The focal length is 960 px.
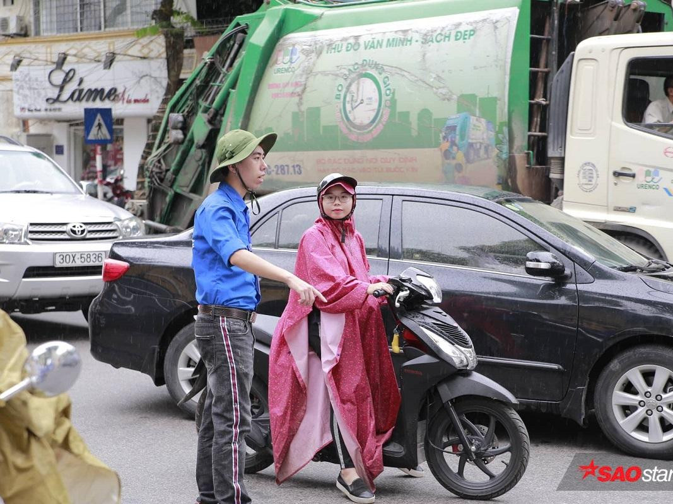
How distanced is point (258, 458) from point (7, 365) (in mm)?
2626

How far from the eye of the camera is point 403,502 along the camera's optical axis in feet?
15.0

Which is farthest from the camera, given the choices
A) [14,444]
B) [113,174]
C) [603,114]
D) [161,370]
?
[113,174]

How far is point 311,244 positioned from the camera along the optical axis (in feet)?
14.6

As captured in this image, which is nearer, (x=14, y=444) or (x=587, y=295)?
(x=14, y=444)

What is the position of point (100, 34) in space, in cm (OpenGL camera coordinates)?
(-648, 597, -2639)

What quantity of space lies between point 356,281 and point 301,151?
5815 mm

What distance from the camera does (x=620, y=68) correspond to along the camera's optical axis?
7543 mm

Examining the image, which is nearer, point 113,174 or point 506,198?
point 506,198

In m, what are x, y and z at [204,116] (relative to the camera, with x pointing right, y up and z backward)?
(-1.50, 1.54, -10.93)

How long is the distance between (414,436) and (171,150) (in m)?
7.65

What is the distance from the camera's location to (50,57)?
90.5ft

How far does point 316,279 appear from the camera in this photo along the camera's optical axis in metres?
4.43

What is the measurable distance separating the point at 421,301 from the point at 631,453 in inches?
64.4

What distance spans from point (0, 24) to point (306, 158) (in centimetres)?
2194

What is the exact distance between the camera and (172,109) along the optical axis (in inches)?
462

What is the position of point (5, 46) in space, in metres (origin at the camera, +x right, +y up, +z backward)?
(-9.93, 6.17, -28.88)

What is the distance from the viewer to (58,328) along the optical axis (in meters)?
10.1

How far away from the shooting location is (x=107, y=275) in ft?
20.7

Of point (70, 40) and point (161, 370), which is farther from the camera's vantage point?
point (70, 40)

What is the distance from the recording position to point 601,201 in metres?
7.49

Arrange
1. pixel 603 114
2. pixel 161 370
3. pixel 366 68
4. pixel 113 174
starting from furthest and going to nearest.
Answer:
pixel 113 174 → pixel 366 68 → pixel 603 114 → pixel 161 370

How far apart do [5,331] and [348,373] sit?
2202 millimetres
